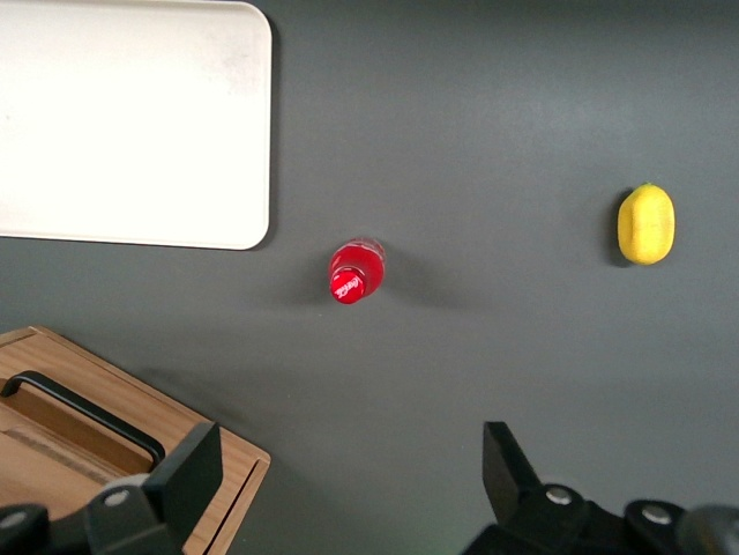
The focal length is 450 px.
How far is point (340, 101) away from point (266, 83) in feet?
0.279

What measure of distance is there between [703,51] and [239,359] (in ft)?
2.082

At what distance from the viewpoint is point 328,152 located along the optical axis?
1.668 ft

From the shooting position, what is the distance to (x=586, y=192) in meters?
0.508

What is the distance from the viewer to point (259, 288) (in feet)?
1.765

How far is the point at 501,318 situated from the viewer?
536mm

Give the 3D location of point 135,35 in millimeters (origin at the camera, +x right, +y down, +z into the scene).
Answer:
(-267, -271, 491)

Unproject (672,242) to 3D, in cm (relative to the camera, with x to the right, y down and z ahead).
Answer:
(34.8, -4.2, 51.5)

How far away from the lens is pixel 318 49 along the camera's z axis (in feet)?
1.605

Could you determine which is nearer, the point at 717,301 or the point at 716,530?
the point at 716,530

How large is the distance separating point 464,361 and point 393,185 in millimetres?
229

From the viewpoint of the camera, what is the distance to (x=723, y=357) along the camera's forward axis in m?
0.538

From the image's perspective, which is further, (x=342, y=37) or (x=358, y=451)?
(x=358, y=451)

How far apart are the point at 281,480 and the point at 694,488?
0.536m

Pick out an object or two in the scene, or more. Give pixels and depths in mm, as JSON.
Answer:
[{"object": "bottle", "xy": [356, 272], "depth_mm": 353}]

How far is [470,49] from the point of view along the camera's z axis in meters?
0.485

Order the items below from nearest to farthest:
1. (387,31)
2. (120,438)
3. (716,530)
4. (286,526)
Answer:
(716,530) → (120,438) → (387,31) → (286,526)

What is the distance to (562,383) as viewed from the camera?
0.548m
